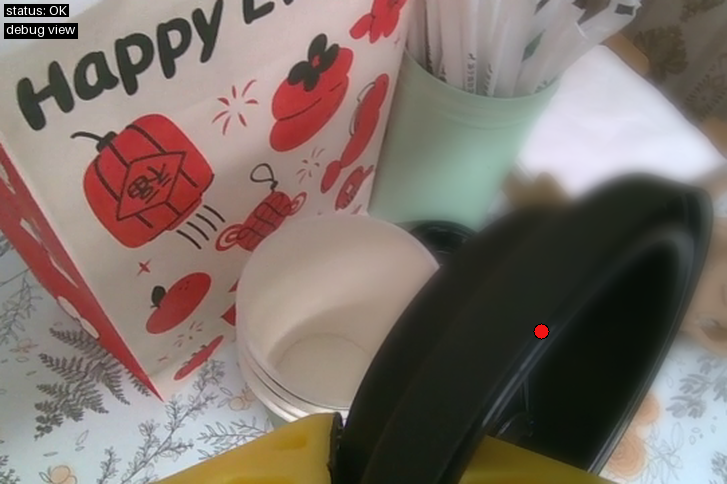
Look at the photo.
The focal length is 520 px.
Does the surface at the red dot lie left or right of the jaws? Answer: right
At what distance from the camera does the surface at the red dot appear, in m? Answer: 0.058 m
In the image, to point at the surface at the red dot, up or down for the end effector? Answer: up
